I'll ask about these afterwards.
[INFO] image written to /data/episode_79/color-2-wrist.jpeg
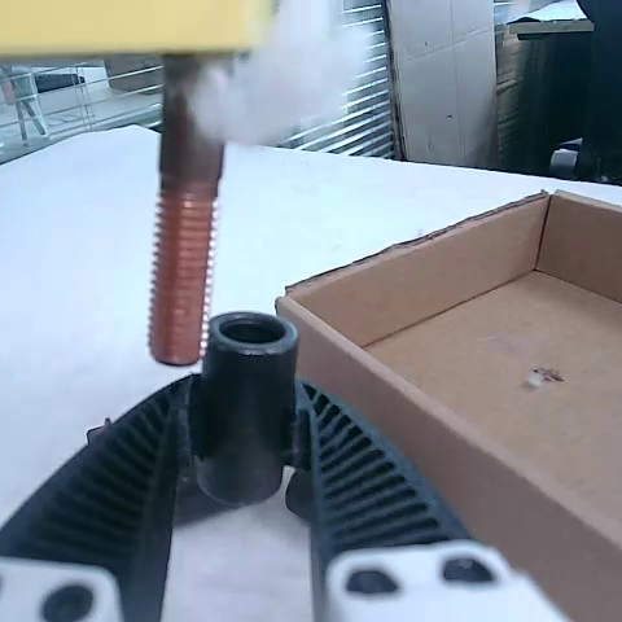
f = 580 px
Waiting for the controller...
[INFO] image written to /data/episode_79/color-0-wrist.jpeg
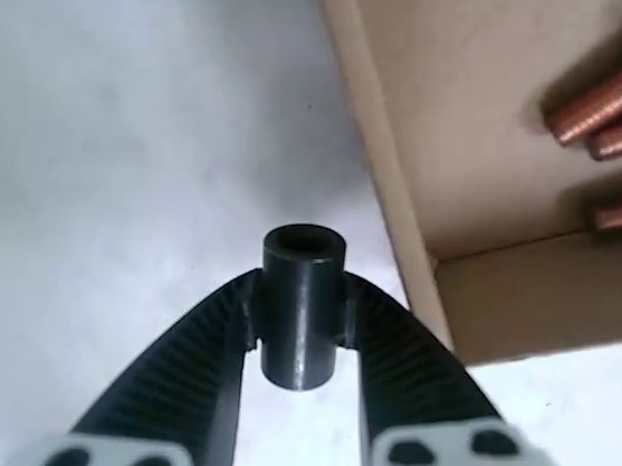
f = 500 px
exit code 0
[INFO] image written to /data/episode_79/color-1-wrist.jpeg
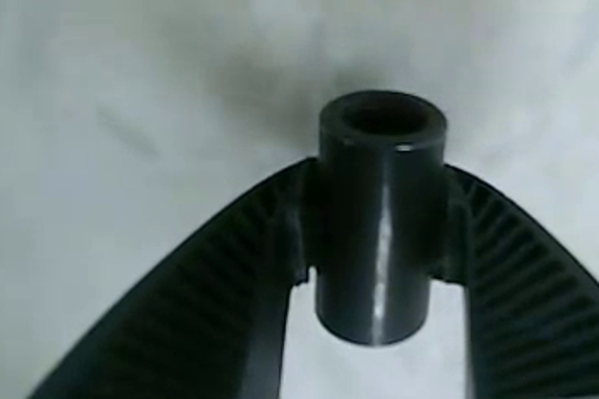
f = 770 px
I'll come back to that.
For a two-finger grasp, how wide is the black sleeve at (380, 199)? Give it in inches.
0.8
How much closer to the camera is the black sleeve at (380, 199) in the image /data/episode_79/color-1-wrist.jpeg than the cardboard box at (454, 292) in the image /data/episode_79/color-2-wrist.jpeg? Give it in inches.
6.1
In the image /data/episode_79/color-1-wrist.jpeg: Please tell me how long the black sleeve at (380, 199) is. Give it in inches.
1.6
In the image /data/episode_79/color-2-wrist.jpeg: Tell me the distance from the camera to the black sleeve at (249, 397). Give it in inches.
4.5
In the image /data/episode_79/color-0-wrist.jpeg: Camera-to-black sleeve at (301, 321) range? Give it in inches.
4.6
